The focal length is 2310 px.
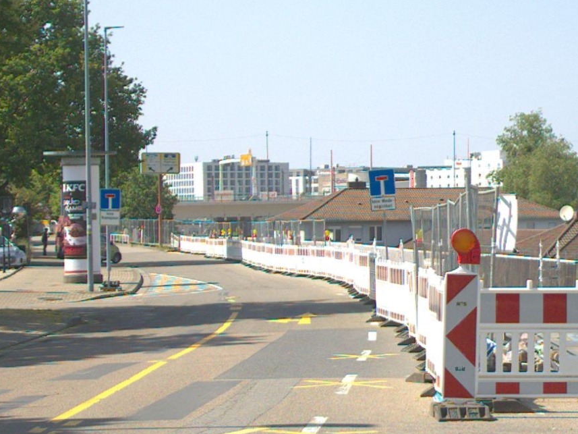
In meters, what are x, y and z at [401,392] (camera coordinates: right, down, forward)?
(1.09, 1.69, 22.36)

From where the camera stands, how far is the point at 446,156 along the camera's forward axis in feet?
175

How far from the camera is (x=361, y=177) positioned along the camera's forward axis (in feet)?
174

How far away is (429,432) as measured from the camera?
17616 millimetres

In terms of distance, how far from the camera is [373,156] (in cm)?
5284

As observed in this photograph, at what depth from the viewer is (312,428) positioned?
18.0m

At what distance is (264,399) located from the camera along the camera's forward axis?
21612 millimetres

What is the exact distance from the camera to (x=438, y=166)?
53037 millimetres

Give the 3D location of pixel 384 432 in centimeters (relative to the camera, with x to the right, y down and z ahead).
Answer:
(72, 162, 1750)

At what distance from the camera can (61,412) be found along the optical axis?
67.3 feet

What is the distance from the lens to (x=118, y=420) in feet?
63.4
